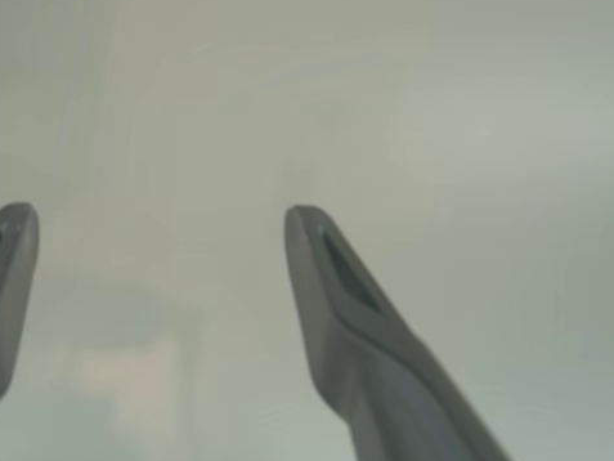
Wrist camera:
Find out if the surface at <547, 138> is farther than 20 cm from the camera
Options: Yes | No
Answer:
Yes
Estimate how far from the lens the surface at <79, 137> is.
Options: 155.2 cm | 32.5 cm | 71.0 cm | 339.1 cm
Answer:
32.5 cm
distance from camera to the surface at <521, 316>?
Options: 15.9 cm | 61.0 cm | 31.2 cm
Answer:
31.2 cm
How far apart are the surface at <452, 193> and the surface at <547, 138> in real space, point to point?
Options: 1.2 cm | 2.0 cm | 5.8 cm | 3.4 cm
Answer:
5.8 cm
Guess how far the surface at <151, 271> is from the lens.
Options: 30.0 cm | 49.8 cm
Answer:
30.0 cm
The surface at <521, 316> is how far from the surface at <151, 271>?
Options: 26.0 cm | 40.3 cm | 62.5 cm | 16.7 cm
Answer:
16.7 cm
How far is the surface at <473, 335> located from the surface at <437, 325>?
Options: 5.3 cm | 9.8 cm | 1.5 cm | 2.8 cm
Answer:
1.5 cm
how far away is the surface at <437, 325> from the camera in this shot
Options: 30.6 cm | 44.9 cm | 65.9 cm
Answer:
30.6 cm
